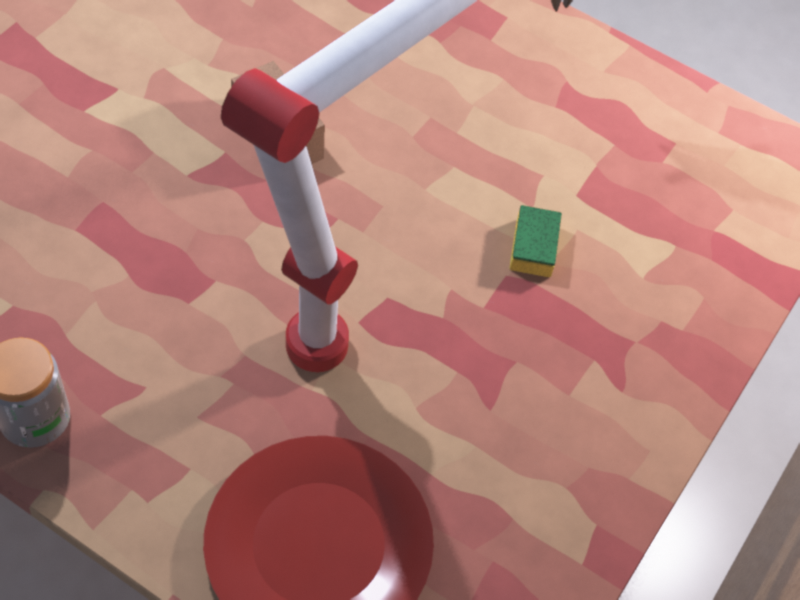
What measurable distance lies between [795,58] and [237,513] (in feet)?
6.624

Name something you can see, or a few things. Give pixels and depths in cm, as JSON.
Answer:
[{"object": "plate", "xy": [318, 526], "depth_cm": 148.7}, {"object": "jar", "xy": [31, 394], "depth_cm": 142.2}]

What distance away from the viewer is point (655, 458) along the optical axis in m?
1.571

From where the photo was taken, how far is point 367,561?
4.817ft

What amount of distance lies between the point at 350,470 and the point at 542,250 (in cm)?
39.8

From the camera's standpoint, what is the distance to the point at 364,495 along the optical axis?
1511 mm

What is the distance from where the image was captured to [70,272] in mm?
1654

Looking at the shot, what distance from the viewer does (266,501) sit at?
1.498 meters

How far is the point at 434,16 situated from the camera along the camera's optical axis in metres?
1.261

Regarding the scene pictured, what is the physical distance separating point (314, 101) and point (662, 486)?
0.687m

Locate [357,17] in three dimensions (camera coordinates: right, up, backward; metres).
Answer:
(-0.064, 0.425, -1.937)

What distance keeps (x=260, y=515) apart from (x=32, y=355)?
1.037ft

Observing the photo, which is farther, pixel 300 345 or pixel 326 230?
pixel 300 345

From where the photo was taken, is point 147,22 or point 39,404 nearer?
point 39,404

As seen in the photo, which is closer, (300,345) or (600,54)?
(300,345)

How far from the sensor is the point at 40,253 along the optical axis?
166.7 cm

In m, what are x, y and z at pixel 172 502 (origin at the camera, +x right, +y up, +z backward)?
(-0.264, -0.235, -1.494)

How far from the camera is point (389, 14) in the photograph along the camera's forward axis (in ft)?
4.046
